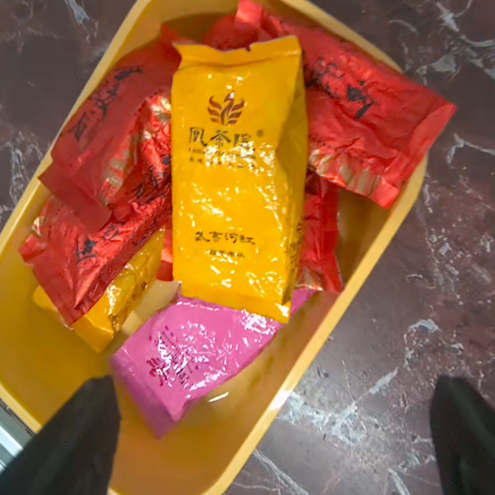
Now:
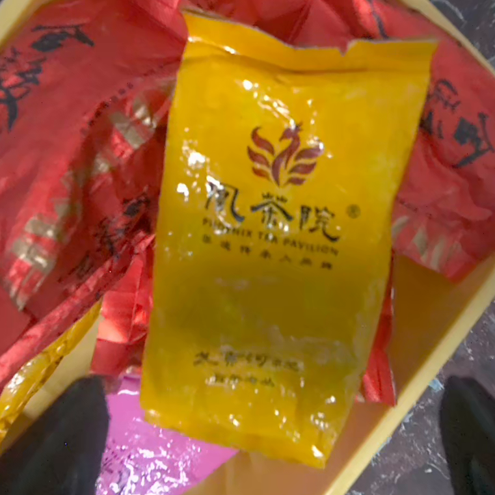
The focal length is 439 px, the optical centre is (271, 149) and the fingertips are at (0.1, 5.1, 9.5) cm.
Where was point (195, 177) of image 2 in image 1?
[184, 127]
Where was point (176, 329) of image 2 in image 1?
[183, 218]
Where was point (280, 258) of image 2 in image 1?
[228, 165]
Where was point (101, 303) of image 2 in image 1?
[157, 229]
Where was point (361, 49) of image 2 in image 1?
[258, 48]
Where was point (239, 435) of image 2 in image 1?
[233, 296]
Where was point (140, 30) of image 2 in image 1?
[169, 63]
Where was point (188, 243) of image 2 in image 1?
[182, 162]
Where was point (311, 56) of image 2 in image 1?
[234, 55]
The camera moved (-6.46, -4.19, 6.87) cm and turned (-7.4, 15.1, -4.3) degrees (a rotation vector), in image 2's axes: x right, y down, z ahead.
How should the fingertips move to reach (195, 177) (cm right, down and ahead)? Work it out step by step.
Match in image 1: (184, 127)
Lens distortion: small
Without the rotation = (184, 127) rotated by (7.4, -15.1, 4.3) degrees = (56, 52)
Shift in x = 56 - 195 = -139 px
Pixels from centre = 56 - 271 = -215 px
Depth = (focal length * move right - pixels from centre * move ahead) / shift = (439 * (-6.46) - (-215) * 6.87) / (-139) = (-2835.94 - (-1477.05)) / (-139) = -1358.89 / (-139) = 9.8 cm
Right of the camera = (x - centre x) * depth / focal length = (195 - 271) * 9.8 / 439 = -1.7 cm
Down from the camera = (y - centre y) * depth / focal length = (177 - 149) * 9.8 / 439 = 0.6 cm
From the fingertips = (right, down, depth) - fingertips = (-1.7, 0.6, 9.8) - (0.1, 5.1, 9.5) = (-1.8, -4.5, 0.3) cm
Between the fingers? no
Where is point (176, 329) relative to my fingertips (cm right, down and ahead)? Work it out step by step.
Match in image 1: (183, 218)
Lens distortion: small
Without the rotation = (183, 218) rotated by (7.4, -15.1, 4.3) degrees = (51, 152)
Shift in y = 152 - 329 = -177 px
Pixels from centre = 152 - 149 = 3 px
Depth = (focal length * move down - pixels from centre * move ahead) / shift = (439 * (-4.19) - 3 * 6.87) / (-177) = (-1839.41 - 20.61) / (-177) = -1860.02 / (-177) = 10.5 cm
Right of the camera ≈ -2.3 cm
Down from the camera ≈ 4.0 cm
From the fingertips = (right, down, depth) - fingertips = (-2.3, 4.0, 10.5) - (0.1, 5.1, 9.5) = (-2.4, -1.1, 1.0) cm
Between the fingers? maybe
